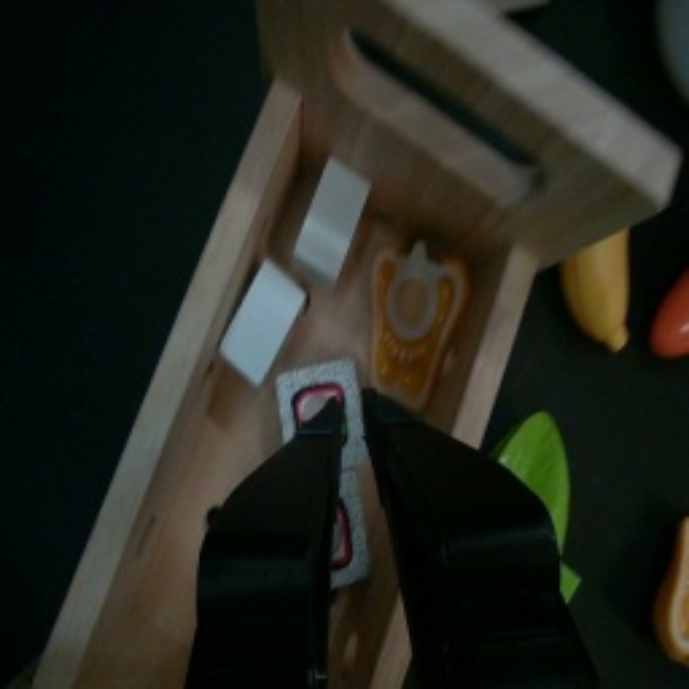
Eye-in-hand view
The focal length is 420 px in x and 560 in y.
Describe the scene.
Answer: A dim view looks down past black gripper fingers into an open wooden box with a slotted handle. Inside are two plain white blocks, an orange toy shaped like a pepper slice, and white-edged pieces with pink outlines that look like toy sushi. Outside the box, at the right, are yellow, red, green and orange toy foods.
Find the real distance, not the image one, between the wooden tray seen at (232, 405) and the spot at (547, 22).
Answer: Roughly 9.5 inches in a straight line.
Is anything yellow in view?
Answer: Yes, there is.
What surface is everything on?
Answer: A dark, nearly black surface
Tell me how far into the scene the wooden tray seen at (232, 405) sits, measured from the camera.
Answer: Around 8.4 inches.
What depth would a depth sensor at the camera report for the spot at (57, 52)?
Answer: Its depth is about 8.5 inches.
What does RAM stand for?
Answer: Random access memory
